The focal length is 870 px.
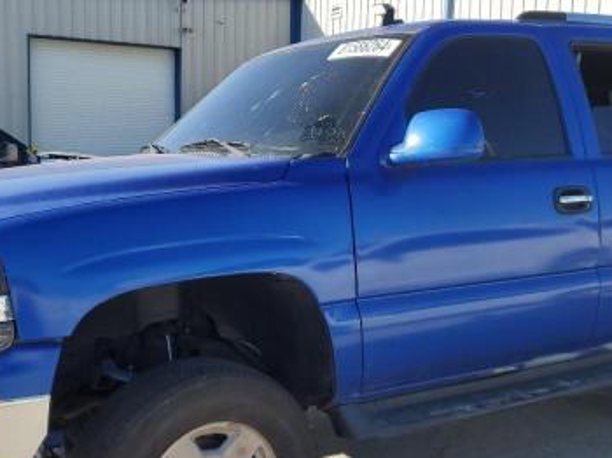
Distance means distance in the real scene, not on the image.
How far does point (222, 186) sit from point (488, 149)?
1238 millimetres

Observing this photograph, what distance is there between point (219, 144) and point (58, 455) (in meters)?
1.46

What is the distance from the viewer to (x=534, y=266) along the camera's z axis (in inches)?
144

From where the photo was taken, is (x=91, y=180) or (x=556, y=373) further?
(x=556, y=373)

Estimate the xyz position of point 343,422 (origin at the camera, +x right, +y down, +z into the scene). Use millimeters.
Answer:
(142, 731, 3241)

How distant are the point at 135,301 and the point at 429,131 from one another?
123 centimetres

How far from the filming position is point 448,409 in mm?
3427

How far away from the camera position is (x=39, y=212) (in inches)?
109

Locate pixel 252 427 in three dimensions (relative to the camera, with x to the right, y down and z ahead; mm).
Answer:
(-183, 684, 2963)

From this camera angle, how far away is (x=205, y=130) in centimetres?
412

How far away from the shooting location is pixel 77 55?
64.0ft

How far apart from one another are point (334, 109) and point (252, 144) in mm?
391

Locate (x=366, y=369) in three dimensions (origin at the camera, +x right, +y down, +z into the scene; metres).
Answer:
(0.23, 0.53, 3.26)

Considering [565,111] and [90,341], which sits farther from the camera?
[565,111]

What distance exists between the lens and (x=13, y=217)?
2718mm

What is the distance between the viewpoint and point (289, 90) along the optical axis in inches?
154

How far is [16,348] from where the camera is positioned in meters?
2.64

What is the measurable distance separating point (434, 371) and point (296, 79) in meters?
1.45

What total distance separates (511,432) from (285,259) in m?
2.36

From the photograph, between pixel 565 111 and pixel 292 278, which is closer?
pixel 292 278

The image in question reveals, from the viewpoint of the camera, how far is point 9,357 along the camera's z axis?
8.60 ft
